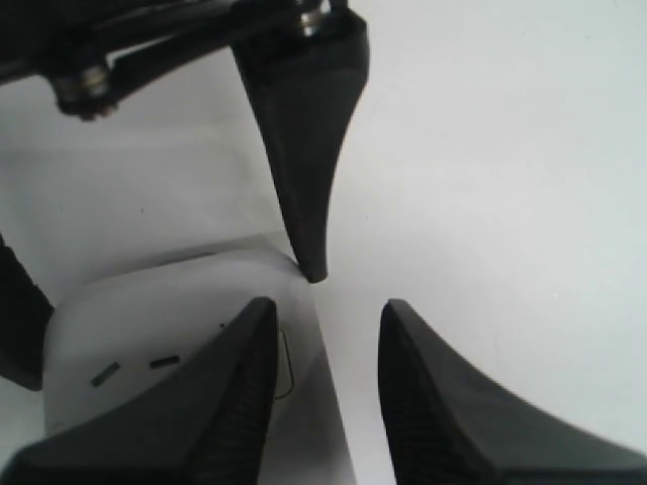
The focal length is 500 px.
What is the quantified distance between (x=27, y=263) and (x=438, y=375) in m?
0.13

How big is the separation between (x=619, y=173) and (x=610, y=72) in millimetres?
42

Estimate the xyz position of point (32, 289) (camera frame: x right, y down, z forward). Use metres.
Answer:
(-0.074, 0.017, 0.128)

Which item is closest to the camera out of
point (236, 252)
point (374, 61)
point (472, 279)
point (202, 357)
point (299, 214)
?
point (202, 357)

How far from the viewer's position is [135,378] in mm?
121

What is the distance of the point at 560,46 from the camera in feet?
0.64

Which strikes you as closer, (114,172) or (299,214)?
(299,214)

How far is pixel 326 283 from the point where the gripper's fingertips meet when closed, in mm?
41

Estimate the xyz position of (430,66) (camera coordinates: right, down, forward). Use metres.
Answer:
(0.040, -0.058, 0.187)

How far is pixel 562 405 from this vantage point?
15.1 centimetres

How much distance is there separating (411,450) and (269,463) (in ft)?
0.15

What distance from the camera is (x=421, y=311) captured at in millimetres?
158

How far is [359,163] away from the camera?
173 millimetres

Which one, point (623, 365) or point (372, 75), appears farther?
point (372, 75)

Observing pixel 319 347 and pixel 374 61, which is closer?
pixel 319 347

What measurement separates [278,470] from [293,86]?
3.45 inches

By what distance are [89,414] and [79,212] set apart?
69 millimetres

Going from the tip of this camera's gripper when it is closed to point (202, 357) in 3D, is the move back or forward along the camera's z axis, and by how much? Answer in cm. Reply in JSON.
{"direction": "back", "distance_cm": 3.3}

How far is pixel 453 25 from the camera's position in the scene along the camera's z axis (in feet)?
0.64

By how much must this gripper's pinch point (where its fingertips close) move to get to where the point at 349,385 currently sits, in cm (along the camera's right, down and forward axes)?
(0.6, 1.5, 2.9)

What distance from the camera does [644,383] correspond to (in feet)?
0.51

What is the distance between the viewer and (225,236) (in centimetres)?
16.1

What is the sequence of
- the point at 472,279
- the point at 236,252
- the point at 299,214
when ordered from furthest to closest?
the point at 472,279, the point at 236,252, the point at 299,214

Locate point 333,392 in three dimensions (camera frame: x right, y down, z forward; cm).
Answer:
(0.3, 4.4, 12.8)

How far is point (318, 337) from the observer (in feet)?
0.43

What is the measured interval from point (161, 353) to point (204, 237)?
0.150 feet

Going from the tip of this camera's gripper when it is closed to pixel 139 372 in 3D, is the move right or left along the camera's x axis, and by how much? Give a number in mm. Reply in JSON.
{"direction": "left", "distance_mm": 46}
